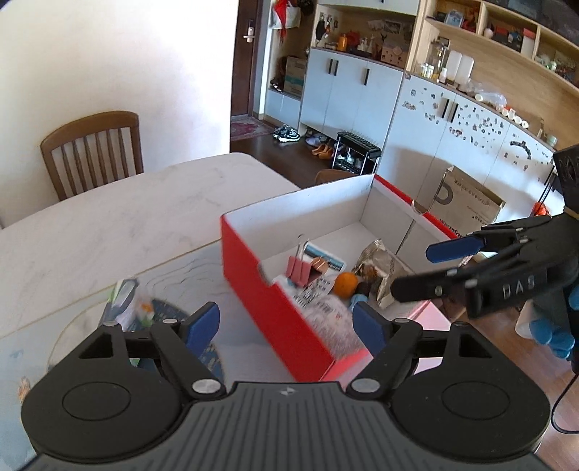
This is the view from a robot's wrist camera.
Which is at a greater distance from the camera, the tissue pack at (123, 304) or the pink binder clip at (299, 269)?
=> pink binder clip
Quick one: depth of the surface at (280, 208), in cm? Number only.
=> 36.4
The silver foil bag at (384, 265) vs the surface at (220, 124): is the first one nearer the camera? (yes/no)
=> yes
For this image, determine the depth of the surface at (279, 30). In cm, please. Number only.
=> 228.1
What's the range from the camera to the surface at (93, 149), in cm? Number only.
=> 89.0
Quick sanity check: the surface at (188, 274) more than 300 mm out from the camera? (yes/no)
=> yes
